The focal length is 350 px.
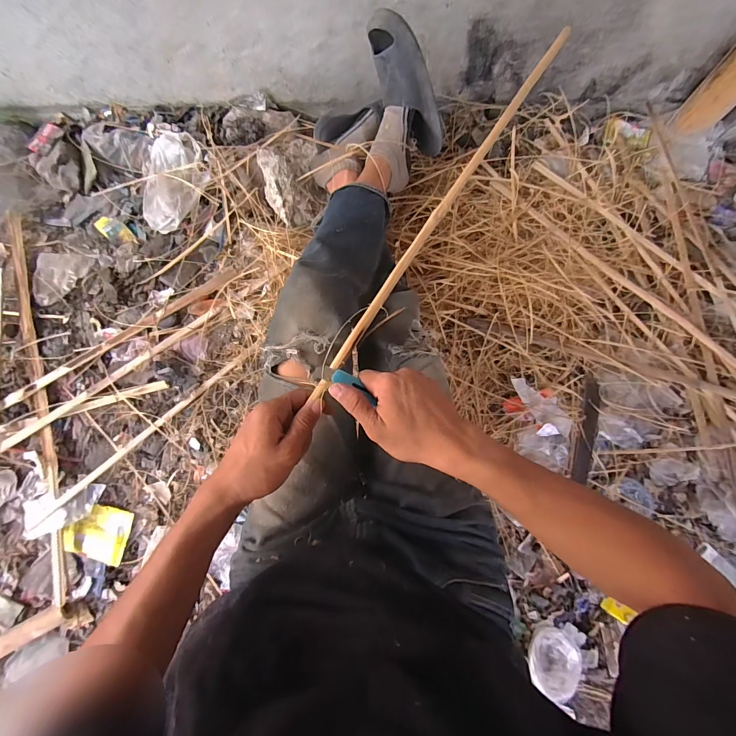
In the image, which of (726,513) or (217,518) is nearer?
(217,518)

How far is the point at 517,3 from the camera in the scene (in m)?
0.73

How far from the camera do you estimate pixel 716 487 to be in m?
0.71

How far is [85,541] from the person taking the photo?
2.394 ft

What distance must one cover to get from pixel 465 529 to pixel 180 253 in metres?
0.86

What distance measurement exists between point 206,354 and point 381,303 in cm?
56.1

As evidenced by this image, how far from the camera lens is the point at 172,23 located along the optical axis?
2.456 ft

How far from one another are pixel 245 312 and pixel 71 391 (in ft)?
1.39

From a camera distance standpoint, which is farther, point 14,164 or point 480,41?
point 14,164

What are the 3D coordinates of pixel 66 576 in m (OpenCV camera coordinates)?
(-0.599, 0.415, 0.700)

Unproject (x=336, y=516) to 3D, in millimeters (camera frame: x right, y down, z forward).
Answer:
(-40, 193, 458)

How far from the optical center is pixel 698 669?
0.24 m

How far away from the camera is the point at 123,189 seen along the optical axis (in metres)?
0.92

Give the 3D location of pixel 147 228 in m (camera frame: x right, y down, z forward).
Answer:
(-0.558, -0.352, 0.888)

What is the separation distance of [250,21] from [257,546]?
3.341 ft

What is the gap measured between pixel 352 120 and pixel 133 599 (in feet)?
3.02

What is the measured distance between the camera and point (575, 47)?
0.80 m

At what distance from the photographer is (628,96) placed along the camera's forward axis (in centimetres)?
91.0

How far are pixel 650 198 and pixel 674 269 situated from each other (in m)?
0.20

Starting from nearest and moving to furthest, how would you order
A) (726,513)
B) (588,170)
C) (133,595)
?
(133,595) → (726,513) → (588,170)

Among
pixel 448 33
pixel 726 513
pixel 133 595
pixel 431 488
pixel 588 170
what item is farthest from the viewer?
pixel 588 170

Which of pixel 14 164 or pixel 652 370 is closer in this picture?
pixel 652 370

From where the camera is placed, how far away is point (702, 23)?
762 millimetres
